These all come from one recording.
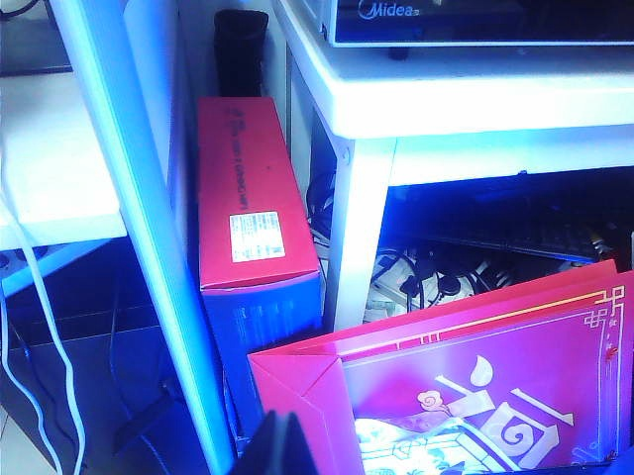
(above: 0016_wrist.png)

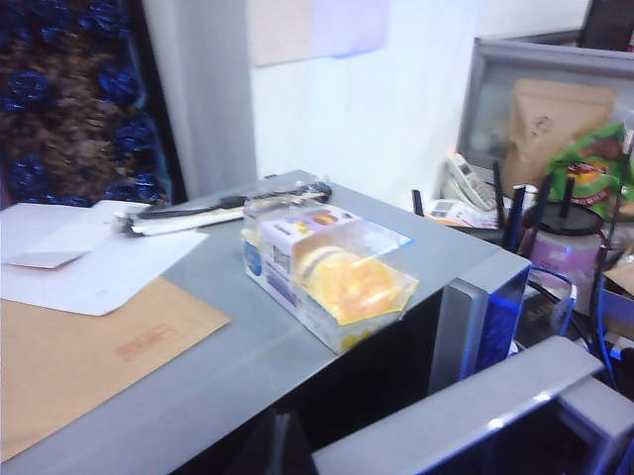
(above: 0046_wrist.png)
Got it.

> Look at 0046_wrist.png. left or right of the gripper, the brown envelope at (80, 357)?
left
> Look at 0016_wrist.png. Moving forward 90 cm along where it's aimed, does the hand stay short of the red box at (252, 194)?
No
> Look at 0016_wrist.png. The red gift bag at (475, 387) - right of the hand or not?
Yes
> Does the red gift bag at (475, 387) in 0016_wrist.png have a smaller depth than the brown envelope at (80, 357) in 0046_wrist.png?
No
